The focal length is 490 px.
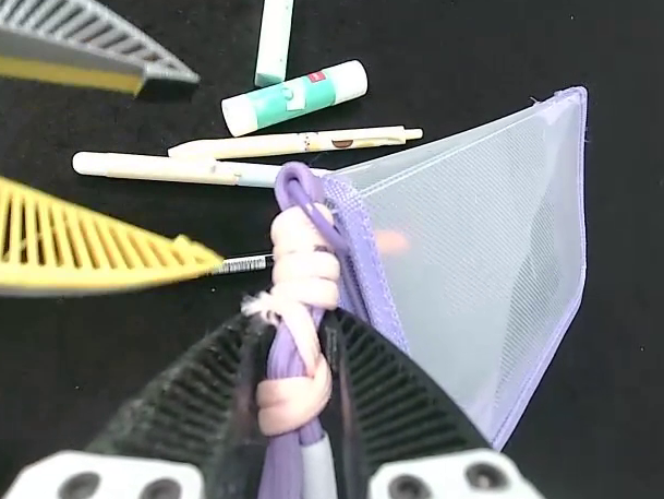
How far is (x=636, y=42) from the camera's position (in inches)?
13.62

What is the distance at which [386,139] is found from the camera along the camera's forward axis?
28.1 centimetres

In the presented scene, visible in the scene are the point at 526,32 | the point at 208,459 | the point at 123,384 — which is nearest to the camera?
the point at 208,459

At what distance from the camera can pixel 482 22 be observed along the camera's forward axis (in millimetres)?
320

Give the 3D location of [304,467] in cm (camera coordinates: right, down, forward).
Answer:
(-0.6, 4.7, 10.7)

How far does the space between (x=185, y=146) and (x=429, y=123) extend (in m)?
0.144

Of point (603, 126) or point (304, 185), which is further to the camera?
point (603, 126)

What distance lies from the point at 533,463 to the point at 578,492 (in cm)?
3.3

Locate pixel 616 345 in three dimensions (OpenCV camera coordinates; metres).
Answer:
(0.175, 0.059, 0.307)

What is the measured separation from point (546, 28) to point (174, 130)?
0.825 feet

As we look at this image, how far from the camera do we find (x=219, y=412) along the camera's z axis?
0.293 feet

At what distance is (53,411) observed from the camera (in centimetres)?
23.3

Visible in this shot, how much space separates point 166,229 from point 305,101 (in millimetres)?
101

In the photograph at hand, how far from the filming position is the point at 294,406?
0.345 feet

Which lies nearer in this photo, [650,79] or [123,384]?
[123,384]

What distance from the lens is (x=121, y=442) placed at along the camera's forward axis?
81mm

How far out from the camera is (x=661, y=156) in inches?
13.24

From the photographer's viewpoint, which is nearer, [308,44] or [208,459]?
[208,459]

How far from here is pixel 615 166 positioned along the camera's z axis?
0.327 m

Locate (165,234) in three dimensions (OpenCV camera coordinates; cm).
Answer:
(-8.6, -0.8, 25.6)

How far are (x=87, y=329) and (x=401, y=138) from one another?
194mm

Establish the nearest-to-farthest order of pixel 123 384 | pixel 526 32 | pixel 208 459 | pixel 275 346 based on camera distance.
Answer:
1. pixel 208 459
2. pixel 275 346
3. pixel 123 384
4. pixel 526 32

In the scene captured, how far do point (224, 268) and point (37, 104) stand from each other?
0.125 metres
